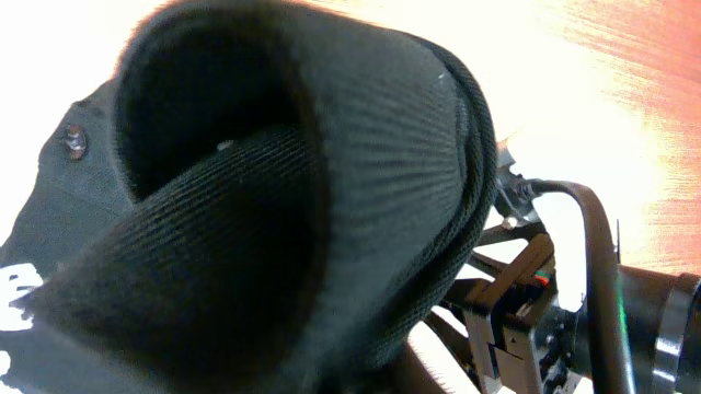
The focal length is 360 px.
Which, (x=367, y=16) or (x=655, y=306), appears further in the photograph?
(x=367, y=16)

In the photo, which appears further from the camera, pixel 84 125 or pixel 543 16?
pixel 543 16

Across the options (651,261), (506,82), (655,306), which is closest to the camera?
(655,306)

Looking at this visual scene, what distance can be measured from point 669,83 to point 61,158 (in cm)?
56.6

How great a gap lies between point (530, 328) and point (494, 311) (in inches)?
0.64

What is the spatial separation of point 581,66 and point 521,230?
0.222 metres

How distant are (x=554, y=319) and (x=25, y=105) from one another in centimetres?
25.8

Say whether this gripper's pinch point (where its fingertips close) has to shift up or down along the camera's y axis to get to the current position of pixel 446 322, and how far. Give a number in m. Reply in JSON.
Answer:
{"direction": "down", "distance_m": 0.043}

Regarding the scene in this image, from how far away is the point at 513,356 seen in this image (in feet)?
0.516

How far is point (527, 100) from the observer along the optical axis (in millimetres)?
303

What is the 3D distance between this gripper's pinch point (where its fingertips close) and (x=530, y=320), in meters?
0.096

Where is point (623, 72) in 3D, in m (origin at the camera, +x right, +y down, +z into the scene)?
(0.282, -0.129, 0.363)

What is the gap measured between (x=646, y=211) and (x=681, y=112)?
0.440 feet

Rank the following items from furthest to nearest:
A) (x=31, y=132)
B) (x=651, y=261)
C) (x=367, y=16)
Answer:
1. (x=651, y=261)
2. (x=367, y=16)
3. (x=31, y=132)

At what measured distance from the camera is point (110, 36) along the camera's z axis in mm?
173

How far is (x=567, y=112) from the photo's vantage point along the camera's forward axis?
327 mm

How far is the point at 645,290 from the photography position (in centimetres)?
14.6

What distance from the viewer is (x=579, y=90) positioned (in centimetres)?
33.3

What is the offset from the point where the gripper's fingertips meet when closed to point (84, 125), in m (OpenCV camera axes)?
(-0.128, -0.069, 0.075)

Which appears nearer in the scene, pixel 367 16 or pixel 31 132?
pixel 31 132

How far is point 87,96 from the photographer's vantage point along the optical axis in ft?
0.559

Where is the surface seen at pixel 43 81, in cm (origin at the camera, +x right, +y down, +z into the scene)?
(-14.3, -5.4, 16.3)

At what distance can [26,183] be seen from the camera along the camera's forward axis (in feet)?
0.533

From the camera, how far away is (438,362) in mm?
271

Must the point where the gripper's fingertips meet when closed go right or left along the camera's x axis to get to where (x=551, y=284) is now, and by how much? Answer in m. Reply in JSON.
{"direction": "right", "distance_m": 0.093}

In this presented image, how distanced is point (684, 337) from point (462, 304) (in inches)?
3.15

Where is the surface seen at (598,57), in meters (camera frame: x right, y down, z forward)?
(0.241, -0.137, 0.343)
